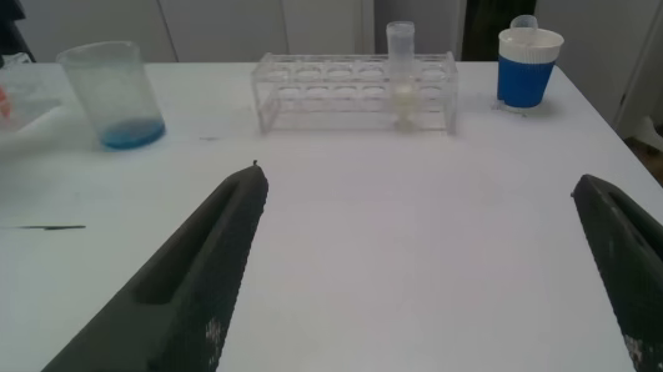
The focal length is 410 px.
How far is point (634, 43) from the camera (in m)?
1.432
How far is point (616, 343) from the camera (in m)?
0.274
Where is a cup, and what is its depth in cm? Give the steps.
Pixel: (103, 65)
Opposite edges: (95, 44), (130, 147)
Span in the image = √((130 − 95)² + (147 − 44)²) = 109 px
Physical span ≈ 11.8 cm
Depth = focal length × physical span ÷ span in the image = 410 × 11.8 ÷ 109 = 44.4 cm
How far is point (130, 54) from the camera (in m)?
0.441
